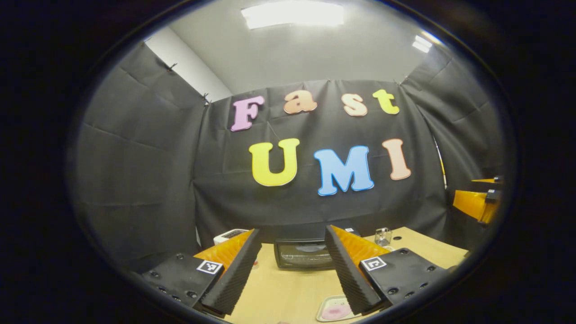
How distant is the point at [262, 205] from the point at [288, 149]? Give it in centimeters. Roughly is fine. 45 centimeters.
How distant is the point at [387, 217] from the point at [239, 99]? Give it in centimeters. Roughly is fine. 167 centimeters.
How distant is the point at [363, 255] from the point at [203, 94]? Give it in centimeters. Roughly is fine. 195 centimeters.
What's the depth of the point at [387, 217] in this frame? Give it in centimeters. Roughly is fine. 70 centimeters.
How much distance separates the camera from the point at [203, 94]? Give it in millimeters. 1321 millimeters.
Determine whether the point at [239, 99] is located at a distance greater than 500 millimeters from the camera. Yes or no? Yes.
